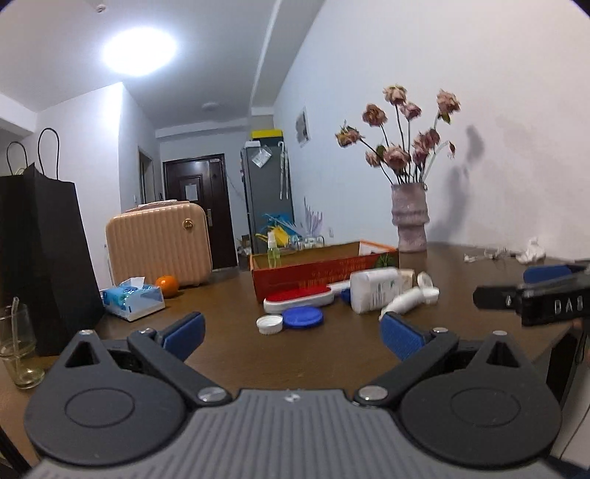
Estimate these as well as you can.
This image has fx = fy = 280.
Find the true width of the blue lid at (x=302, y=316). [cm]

6.4

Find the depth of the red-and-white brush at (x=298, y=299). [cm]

48.0

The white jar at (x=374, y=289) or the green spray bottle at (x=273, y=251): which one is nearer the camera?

white jar

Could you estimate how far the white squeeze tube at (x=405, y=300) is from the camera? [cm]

40.7

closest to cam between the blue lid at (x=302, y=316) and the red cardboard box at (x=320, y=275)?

blue lid

